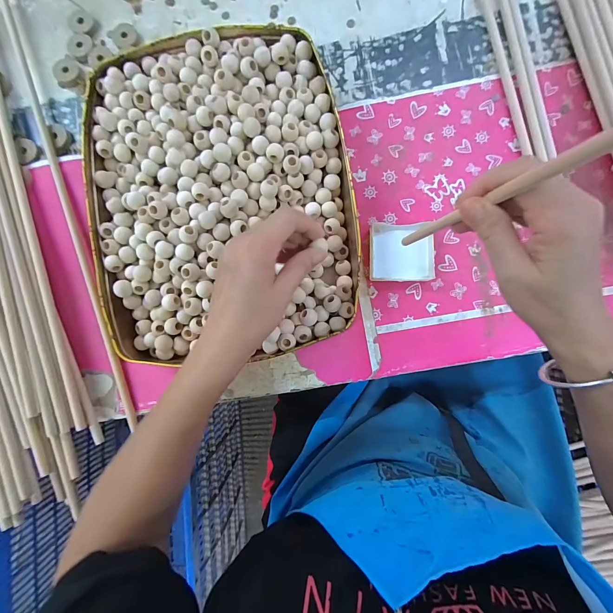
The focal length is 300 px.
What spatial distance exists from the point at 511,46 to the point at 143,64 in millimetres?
455

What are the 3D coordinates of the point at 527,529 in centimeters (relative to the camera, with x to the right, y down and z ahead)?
(13.5, 13.6, 18.2)

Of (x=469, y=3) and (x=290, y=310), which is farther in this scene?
(x=469, y=3)

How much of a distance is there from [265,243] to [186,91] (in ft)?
0.81

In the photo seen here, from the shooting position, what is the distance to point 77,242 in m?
0.39

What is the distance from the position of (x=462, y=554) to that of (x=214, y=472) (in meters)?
0.74

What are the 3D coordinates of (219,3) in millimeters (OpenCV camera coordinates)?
(-119, -413, 408)

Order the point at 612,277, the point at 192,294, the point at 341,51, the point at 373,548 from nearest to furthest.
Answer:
1. the point at 373,548
2. the point at 192,294
3. the point at 612,277
4. the point at 341,51

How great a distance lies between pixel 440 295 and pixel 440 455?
19.2 centimetres

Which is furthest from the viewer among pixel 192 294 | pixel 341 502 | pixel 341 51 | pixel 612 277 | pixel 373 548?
pixel 341 51

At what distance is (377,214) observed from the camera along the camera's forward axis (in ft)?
1.26

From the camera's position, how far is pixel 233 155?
1.095ft

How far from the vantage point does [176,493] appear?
0.28 m

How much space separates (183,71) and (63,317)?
333 millimetres

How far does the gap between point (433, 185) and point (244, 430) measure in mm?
952

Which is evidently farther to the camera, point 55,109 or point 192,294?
point 55,109

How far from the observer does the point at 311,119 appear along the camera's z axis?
0.34 meters

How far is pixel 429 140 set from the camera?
38.6 centimetres

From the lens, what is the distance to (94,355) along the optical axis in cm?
39.9

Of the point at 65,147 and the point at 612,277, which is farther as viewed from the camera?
the point at 65,147

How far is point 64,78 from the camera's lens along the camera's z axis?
0.40 meters

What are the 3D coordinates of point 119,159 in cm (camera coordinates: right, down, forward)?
(-22.0, -17.3, 35.1)

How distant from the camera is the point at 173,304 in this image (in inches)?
13.07
